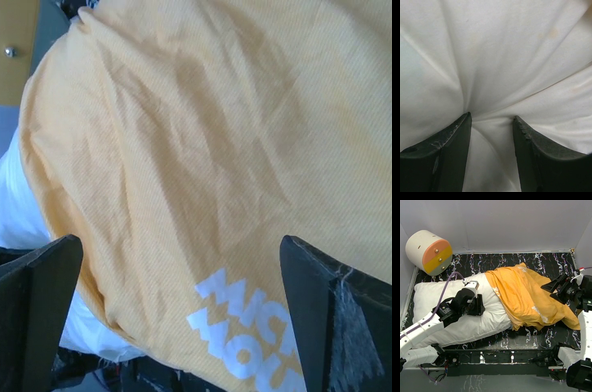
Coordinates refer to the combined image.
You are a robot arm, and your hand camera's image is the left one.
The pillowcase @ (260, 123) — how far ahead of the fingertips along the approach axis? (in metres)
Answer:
0.12 m.
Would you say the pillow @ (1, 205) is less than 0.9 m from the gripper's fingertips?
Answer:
Yep.
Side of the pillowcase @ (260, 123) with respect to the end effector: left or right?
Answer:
Right.
